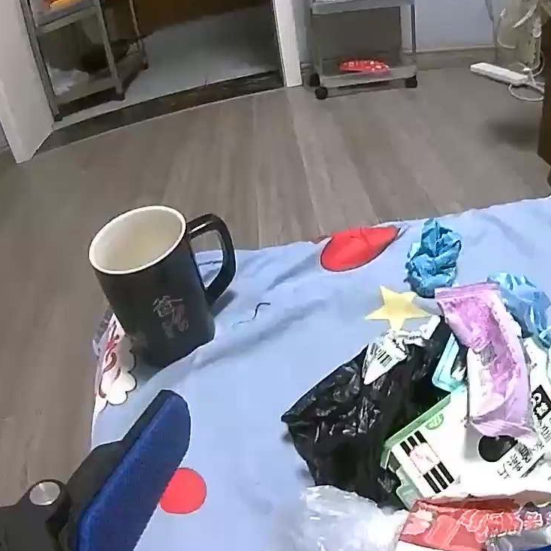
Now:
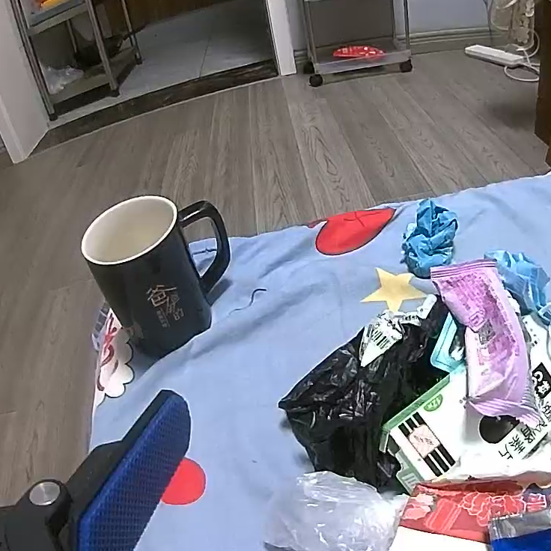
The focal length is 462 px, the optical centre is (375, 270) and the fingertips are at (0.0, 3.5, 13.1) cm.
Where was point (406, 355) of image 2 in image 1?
[409, 374]
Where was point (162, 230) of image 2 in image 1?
[170, 242]
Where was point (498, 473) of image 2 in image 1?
[496, 491]
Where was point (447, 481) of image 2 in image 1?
[446, 498]
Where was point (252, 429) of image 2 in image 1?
[255, 445]
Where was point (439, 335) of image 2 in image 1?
[441, 355]
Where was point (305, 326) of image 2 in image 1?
[308, 342]
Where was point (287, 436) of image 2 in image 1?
[289, 450]
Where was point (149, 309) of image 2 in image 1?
[154, 320]
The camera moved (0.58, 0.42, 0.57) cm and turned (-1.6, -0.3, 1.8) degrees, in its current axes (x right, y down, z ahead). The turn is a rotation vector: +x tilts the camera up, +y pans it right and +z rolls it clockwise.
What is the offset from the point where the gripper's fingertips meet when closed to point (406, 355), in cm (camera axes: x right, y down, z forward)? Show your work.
Match in image 1: (409, 374)
Lens distortion: small
Corrected for the turn = (409, 374) rotated by (1.6, 0.3, -1.8) degrees = (414, 359)
Parallax in x = 414 - 406 = 8 px, too small to triangulate
Depth ~ 26.8 cm
Right of the camera = (x - centre x) * depth / focal length = (406 - 375) * 26.8 / 462 = 1.8 cm
Down from the camera = (y - centre y) * depth / focal length = (355 - 270) * 26.8 / 462 = 4.9 cm
From the fingertips = (right, down, depth) - fingertips = (1.8, 4.9, 26.8) - (0.0, 3.5, 13.1) = (1.8, 1.4, 13.7) cm
Between the fingers? no
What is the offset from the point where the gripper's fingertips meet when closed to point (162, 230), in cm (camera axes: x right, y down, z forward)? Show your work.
Match in image 1: (170, 242)
Lens distortion: too large to triangulate
Depth ~ 32.9 cm
Right of the camera ~ -16.4 cm
Down from the camera ~ -3.0 cm
From the fingertips = (right, down, depth) - fingertips = (-16.4, -3.0, 32.9) - (0.0, 3.5, 13.1) = (-16.4, -6.5, 19.8) cm
Between the fingers? no
